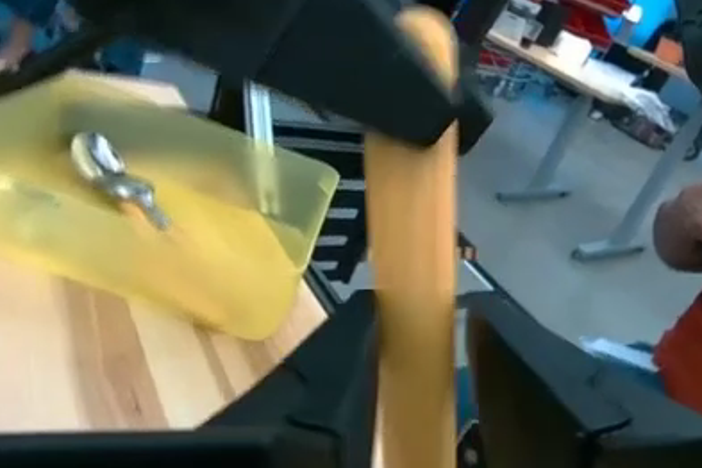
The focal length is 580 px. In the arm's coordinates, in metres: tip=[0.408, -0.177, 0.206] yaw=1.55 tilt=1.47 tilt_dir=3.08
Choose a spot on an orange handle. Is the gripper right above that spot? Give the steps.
Orange handle: pixel (417, 275)
Going straight down, the gripper lands: below the image
Offset right in the image ≈ -0.008 m
Offset up in the image ≈ -0.009 m, after correcting for the viewing angle (in raw pixels, the point is above the landing spot)
Image right, in the arm's axes = (cos(yaw), sin(yaw)) = (cos(1.55), sin(1.55)) = (0.021, 1.000)
Image up, in the arm's axes = (-sin(yaw), cos(yaw)) = (-1.000, 0.021)
Move = offset right * image right + offset up * image up = -0.008 * (0.021, 1.000) + (-0.009) * (-1.000, 0.021) = (0.009, -0.008) m
Target = tip + move = (0.408, -0.177) + (0.009, -0.008) = (0.417, -0.185) m
Length of the move = sqrt(0.009^2 + (-0.008)^2) = 0.012 m
Lined up (within 0.02 m)? 0.012 < 0.02, so yes
